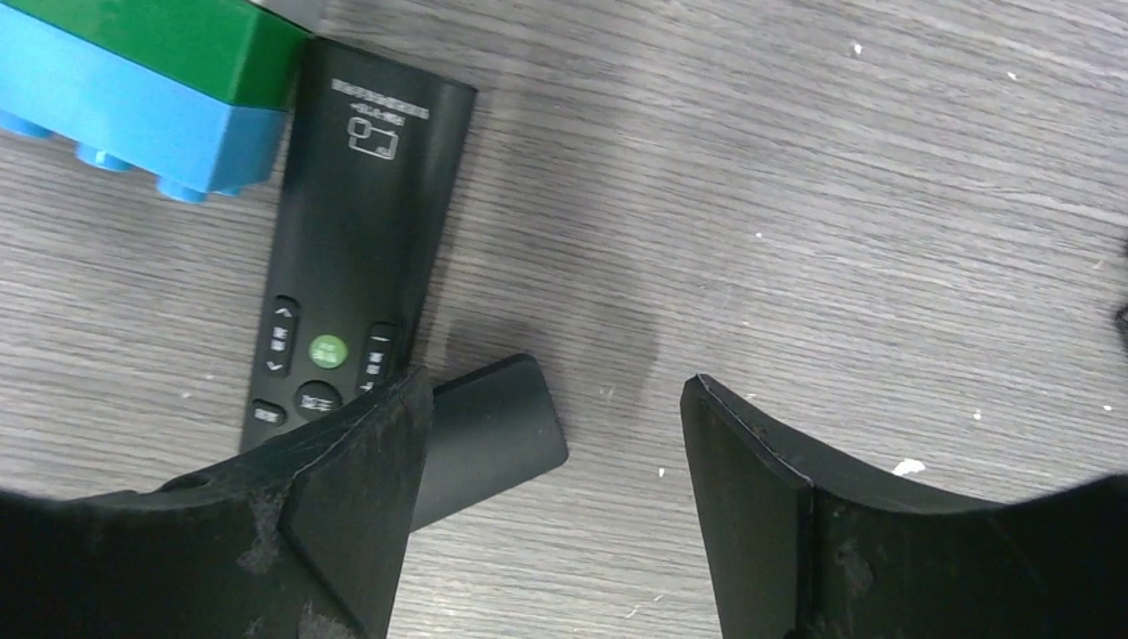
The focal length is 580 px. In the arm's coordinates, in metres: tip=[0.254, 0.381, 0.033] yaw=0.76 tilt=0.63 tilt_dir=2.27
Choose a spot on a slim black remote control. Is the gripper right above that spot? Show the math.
Slim black remote control: at (382, 113)
Spot straight below the gripper: (553, 362)
Offset right in the image ≈ -0.039 m
Offset up in the image ≈ 0.066 m
Image right, in the arm's axes = (cos(yaw), sin(yaw)) = (cos(0.76), sin(0.76)) = (0.725, 0.689)
Image up, in the arm's axes = (-sin(yaw), cos(yaw)) = (-0.689, 0.725)
Move = offset right * image right + offset up * image up = -0.039 * (0.725, 0.689) + 0.066 * (-0.689, 0.725) = (-0.074, 0.021) m
New position = tip + move = (0.254, 0.381) + (-0.074, 0.021) = (0.180, 0.402) m
Length of the move = sqrt((-0.074)^2 + 0.021^2) = 0.077 m
Lined up (within 0.02 m)? 0.077 >= 0.02, so no
